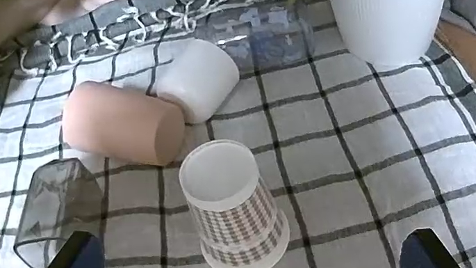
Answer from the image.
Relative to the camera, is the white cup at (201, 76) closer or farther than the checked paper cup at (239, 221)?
farther
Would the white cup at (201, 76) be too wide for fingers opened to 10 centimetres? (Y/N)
N
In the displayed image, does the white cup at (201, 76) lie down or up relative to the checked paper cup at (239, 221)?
up
